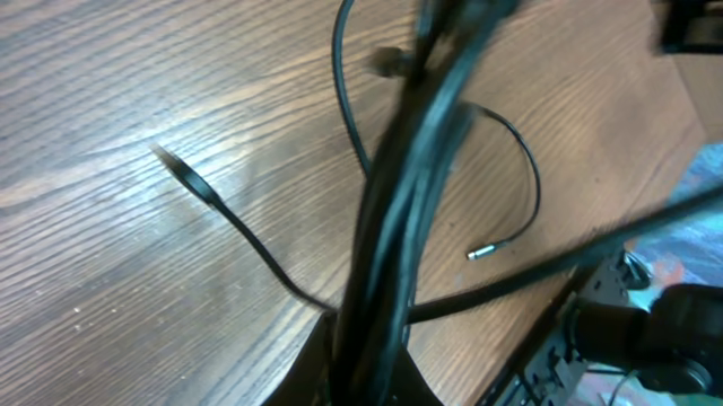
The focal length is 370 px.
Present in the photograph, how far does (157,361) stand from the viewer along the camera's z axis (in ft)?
0.802

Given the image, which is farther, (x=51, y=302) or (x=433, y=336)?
(x=433, y=336)

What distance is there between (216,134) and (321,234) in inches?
4.48

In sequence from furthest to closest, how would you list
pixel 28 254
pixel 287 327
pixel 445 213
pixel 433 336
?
1. pixel 445 213
2. pixel 433 336
3. pixel 287 327
4. pixel 28 254

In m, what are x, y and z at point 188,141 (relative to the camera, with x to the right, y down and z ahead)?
(-0.129, -0.046, 0.270)

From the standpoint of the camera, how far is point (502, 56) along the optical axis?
0.446 m

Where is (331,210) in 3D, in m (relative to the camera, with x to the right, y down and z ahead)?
(-0.027, 0.006, 0.317)

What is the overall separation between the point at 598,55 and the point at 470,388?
1.680ft

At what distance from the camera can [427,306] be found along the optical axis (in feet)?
1.150

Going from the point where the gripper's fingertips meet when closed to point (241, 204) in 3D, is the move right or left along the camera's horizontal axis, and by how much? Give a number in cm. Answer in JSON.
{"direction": "left", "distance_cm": 9.3}

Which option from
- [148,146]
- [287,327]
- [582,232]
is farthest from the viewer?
[582,232]

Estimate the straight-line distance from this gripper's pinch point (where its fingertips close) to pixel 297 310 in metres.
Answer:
0.210

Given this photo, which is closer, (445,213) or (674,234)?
(445,213)

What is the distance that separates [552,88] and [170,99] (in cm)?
45.7

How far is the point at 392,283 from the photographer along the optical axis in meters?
0.064

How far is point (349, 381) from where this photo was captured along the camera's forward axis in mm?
67

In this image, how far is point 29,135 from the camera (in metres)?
0.228

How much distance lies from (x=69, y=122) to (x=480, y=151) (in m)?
0.366

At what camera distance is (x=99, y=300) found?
0.768 feet

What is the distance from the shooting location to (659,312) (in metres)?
0.322

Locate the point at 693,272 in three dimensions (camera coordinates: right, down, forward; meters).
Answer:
(0.790, 0.164, 0.868)

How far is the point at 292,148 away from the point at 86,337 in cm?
19.1

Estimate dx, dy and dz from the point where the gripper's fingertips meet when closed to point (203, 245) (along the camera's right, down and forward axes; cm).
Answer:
(-11.5, -0.3, 17.1)

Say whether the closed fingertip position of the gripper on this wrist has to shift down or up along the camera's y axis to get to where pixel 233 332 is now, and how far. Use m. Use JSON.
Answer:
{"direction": "down", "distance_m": 0.061}

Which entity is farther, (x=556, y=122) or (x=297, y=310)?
(x=556, y=122)

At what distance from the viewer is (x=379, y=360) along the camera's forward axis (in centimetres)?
6.6

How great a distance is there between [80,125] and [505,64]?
432 mm
